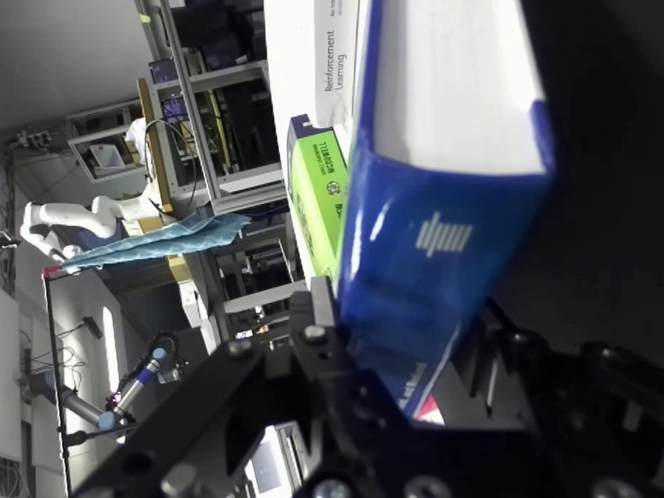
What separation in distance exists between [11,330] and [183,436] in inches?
161.40

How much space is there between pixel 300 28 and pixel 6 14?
12.953 ft

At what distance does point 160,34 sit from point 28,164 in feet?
5.518

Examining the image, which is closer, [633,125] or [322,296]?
[322,296]

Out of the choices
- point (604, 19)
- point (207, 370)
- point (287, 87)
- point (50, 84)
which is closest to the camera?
point (207, 370)

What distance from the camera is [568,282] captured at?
23.2 cm

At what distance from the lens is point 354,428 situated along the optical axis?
0.087 m

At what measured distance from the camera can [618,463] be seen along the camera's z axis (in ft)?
0.266

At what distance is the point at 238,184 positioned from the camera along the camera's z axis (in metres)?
2.137

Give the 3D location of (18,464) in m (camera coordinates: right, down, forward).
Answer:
(-2.047, 1.408, 3.075)

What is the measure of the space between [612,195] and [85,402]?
3.901 metres

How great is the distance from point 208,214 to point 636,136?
7.438ft

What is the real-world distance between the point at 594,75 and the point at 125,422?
12.196ft

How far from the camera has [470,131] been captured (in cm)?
10.1

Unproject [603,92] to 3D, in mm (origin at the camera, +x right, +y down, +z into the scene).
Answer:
(95, -55, 182)

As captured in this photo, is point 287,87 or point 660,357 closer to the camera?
point 660,357

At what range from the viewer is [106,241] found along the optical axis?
8.472ft

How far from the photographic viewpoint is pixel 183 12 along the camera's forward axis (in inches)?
129.13

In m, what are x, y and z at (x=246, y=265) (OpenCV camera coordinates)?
(-0.957, 0.184, 5.407)

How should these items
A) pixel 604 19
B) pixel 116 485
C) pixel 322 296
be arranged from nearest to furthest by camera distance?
1. pixel 116 485
2. pixel 322 296
3. pixel 604 19

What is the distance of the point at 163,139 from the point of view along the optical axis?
2518 mm

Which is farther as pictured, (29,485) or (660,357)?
(29,485)

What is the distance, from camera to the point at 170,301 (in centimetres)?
551.7
